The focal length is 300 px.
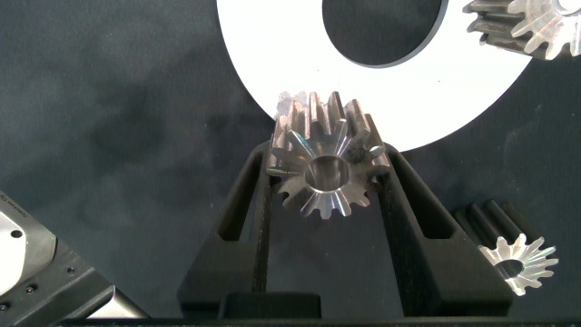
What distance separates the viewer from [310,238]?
0.620 feet

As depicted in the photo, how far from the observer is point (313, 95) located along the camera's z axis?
119 mm

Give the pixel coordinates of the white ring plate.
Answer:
(271, 63)

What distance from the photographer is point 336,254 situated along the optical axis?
195mm

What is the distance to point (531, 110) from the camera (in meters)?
0.14

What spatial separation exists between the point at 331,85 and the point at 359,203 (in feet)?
0.19

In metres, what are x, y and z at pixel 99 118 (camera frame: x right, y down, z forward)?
(-0.104, -0.024, 0.156)

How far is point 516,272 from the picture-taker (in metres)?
0.16

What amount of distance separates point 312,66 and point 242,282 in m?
0.10

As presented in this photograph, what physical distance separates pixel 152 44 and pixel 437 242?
0.14 metres

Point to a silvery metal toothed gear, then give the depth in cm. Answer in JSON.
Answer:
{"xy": [324, 168], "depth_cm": 10.4}

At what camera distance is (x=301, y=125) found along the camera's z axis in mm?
101

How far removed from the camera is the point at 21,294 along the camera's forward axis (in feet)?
0.94

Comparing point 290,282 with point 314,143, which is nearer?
point 314,143

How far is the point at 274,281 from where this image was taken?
8.28 inches

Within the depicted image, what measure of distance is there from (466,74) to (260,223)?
0.375ft

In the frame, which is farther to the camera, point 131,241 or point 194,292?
point 131,241

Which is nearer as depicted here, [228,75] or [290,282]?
[228,75]

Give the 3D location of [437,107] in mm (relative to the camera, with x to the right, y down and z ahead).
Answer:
(67, -27, 139)
